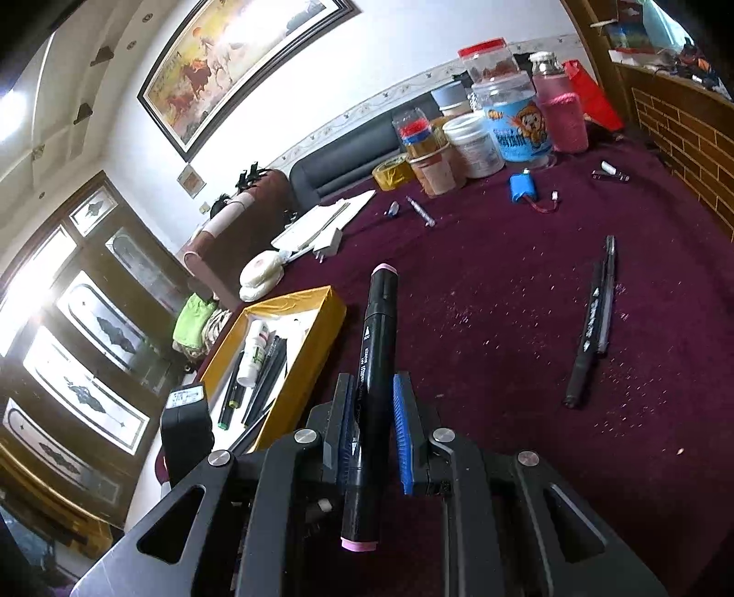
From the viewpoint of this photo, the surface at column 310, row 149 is 1700 millimetres away.
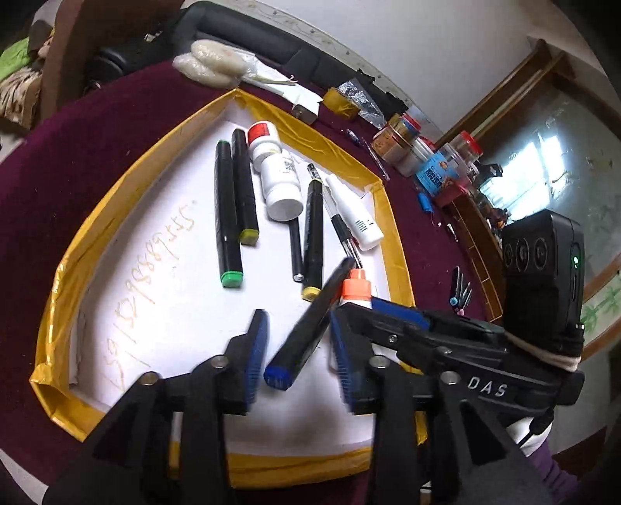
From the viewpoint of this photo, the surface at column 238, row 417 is 106 millimetres away.
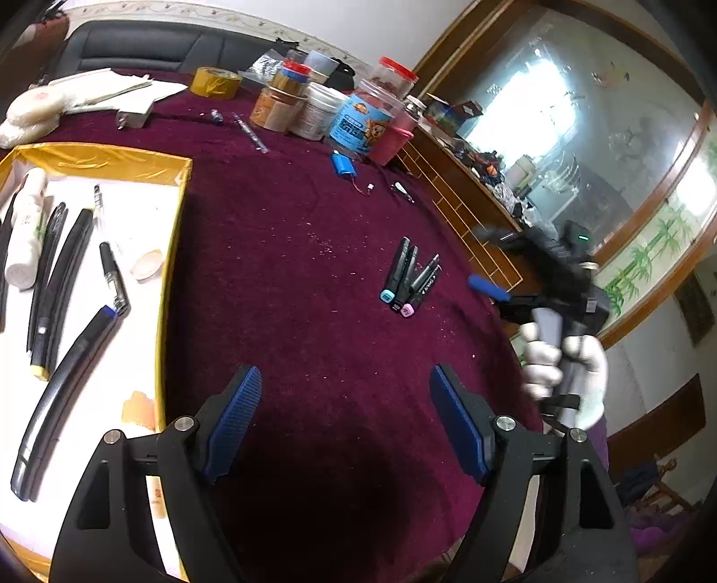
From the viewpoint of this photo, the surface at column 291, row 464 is 149 millimetres away.
